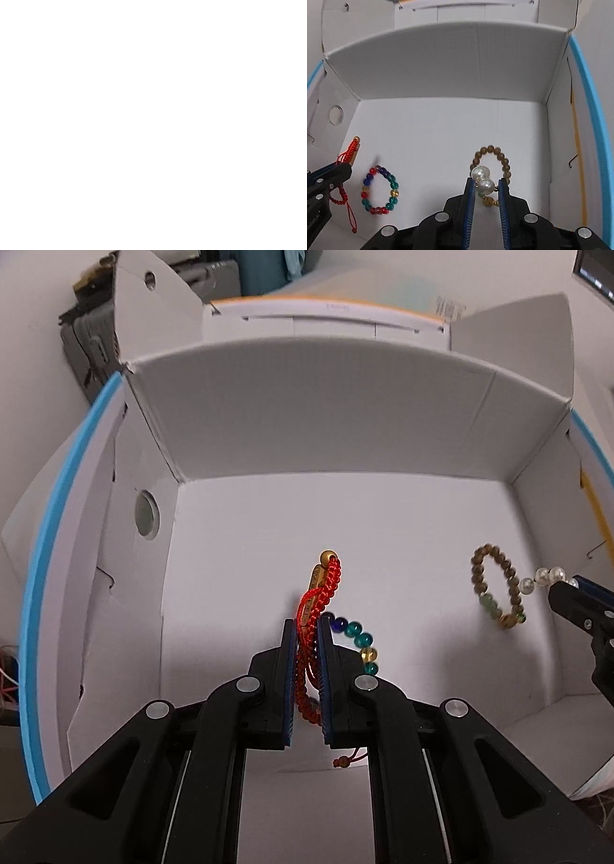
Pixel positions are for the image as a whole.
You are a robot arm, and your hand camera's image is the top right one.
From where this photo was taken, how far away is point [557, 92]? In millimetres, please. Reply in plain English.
The depth at point [557, 92] is 172 mm.

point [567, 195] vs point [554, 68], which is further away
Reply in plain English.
Between point [567, 195] and point [554, 68], the greater distance from the camera belongs to point [554, 68].

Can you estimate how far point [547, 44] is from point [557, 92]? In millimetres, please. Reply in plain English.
The vector from point [557, 92] to point [547, 44] has a length of 56 mm.

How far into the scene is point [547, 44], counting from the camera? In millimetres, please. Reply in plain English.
In camera coordinates, point [547, 44] has a depth of 147 mm.

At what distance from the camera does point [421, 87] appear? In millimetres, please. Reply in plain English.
In this image, the depth of point [421, 87] is roughly 247 mm.

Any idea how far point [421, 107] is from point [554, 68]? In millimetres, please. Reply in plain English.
The real-world distance between point [421, 107] and point [554, 68] is approximately 187 mm.

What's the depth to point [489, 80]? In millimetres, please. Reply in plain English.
In camera coordinates, point [489, 80] has a depth of 212 mm.

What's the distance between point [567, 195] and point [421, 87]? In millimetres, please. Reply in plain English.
A straight line from point [567, 195] to point [421, 87] would be 225 mm long.

